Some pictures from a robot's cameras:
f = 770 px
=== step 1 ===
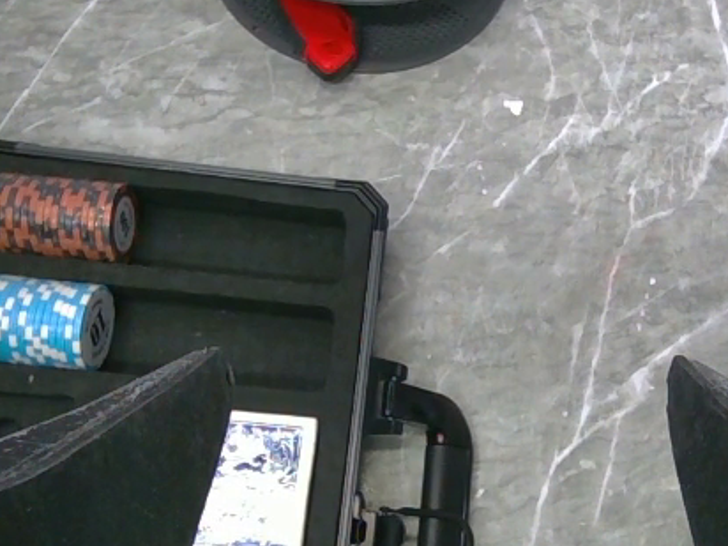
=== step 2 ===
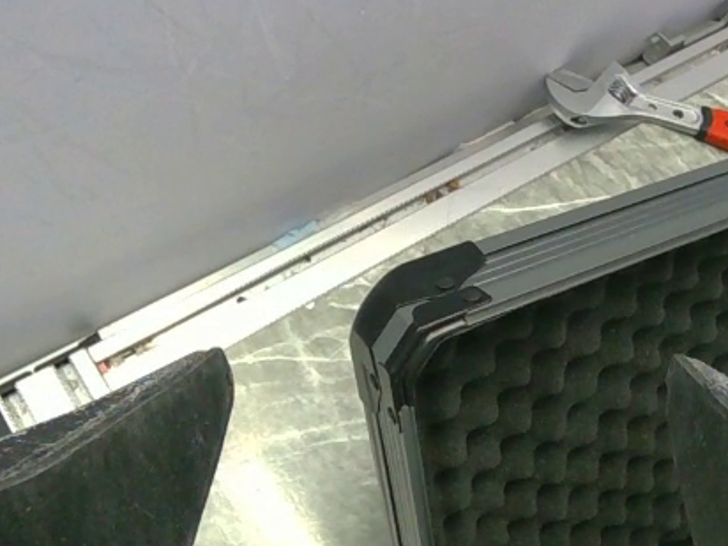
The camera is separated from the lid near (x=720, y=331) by 12.8 inches.
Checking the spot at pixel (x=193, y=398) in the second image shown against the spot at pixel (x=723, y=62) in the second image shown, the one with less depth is the spot at pixel (x=193, y=398) in the second image shown.
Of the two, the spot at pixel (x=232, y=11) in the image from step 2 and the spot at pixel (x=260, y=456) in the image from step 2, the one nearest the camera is the spot at pixel (x=232, y=11) in the image from step 2.
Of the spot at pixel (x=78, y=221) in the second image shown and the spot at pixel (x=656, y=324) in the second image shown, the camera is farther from the spot at pixel (x=78, y=221) in the second image shown.
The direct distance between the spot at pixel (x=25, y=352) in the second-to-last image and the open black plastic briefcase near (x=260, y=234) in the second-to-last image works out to 4.7 inches.
